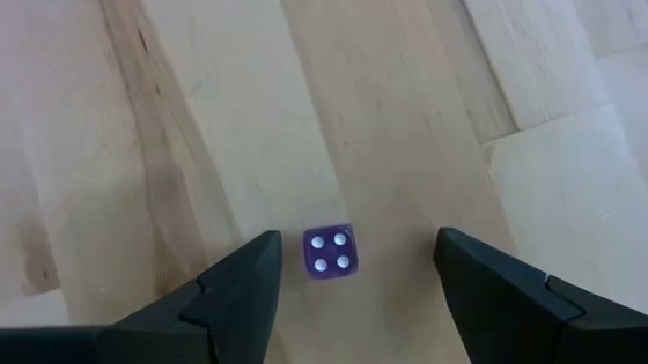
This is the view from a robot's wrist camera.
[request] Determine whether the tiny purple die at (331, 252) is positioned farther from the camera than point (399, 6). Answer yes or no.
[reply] no
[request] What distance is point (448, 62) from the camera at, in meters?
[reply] 0.114
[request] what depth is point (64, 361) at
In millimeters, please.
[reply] 36
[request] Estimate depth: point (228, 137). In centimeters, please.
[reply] 11.4
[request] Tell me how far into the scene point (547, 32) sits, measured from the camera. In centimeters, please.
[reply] 11.4
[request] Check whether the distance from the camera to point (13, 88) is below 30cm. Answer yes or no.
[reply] yes
